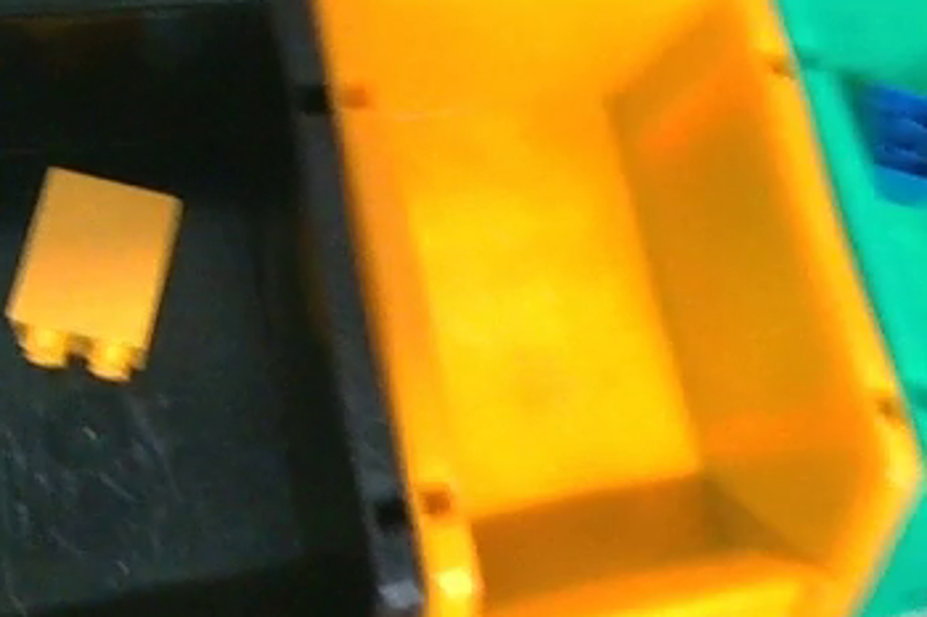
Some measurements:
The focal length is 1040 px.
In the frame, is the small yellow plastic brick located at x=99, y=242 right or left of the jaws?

left

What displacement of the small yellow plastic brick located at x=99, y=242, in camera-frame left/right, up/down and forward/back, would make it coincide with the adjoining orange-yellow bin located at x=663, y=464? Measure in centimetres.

14.9cm right, 6.6cm down and 5.5cm forward

